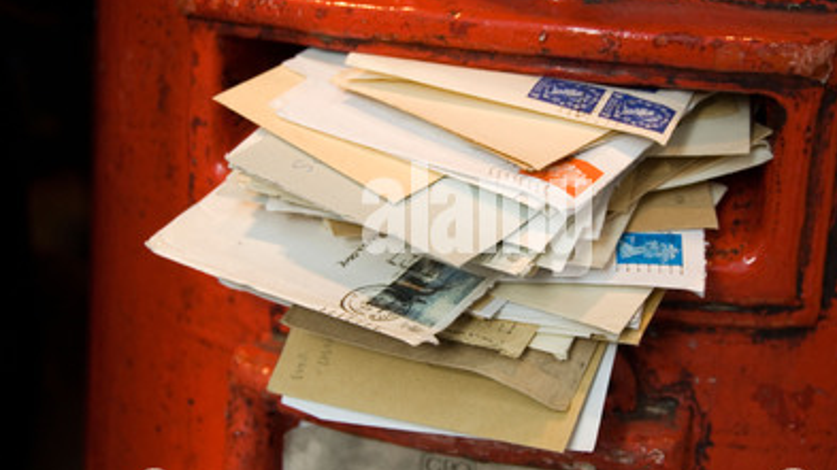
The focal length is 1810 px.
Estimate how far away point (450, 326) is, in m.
0.65
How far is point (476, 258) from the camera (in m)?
0.62
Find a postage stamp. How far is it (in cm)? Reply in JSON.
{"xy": [427, 292], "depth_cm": 64.5}
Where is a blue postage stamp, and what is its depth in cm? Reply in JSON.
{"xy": [567, 94], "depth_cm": 64.0}
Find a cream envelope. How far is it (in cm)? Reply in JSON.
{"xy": [544, 96], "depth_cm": 63.9}
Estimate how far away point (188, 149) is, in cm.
69.9
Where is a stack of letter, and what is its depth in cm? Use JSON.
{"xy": [463, 237], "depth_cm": 61.9}
